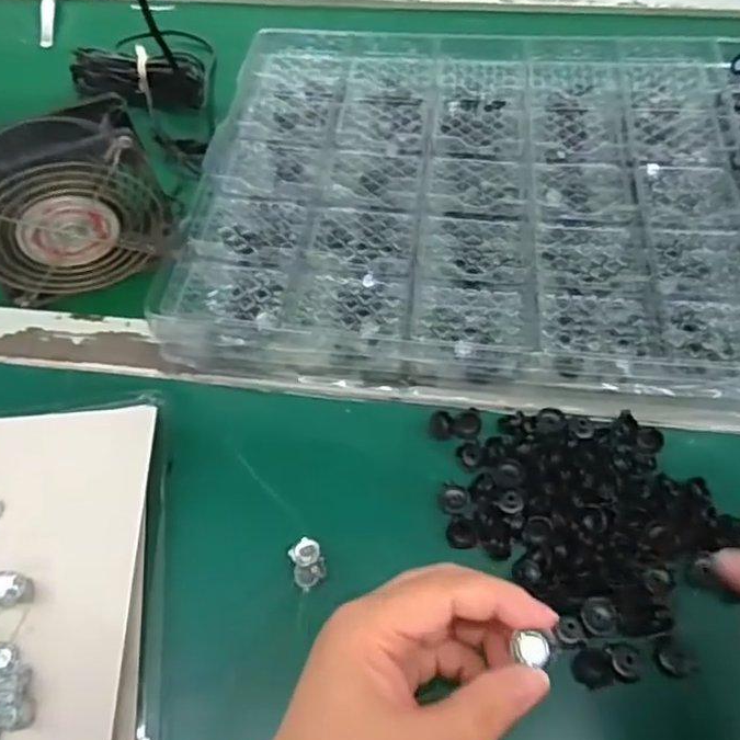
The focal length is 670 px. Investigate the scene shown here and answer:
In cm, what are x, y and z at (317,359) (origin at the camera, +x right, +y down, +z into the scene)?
(-3.3, -0.9, 41.6)

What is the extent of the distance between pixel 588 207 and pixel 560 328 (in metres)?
0.104

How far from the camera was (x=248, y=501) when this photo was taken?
0.400 meters

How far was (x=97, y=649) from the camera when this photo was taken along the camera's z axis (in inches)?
12.77

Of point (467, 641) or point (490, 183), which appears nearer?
point (467, 641)

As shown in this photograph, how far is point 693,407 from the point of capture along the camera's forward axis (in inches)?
14.70

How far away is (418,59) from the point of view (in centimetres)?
52.5

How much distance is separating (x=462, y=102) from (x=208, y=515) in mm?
355

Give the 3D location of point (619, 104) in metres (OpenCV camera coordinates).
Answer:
(0.190, -0.204, 0.496)

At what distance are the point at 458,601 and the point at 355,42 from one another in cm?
45.9

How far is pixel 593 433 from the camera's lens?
1.256 feet

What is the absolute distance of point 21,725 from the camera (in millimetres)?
305

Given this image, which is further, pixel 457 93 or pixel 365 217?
pixel 457 93

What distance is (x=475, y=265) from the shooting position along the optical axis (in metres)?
0.415

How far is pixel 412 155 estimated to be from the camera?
0.471 metres

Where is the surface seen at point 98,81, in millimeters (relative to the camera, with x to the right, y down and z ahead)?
(-245, -262, 585)

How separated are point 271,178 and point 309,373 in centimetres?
14.6

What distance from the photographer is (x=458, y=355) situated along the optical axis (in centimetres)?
39.3

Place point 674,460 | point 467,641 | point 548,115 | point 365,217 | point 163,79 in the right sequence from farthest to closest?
1. point 163,79
2. point 548,115
3. point 365,217
4. point 674,460
5. point 467,641

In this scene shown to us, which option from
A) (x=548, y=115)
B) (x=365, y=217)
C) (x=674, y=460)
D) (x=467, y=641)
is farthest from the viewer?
(x=548, y=115)

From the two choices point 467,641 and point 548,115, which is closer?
point 467,641

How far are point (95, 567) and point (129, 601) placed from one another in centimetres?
2.5

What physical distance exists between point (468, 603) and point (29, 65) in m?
0.944
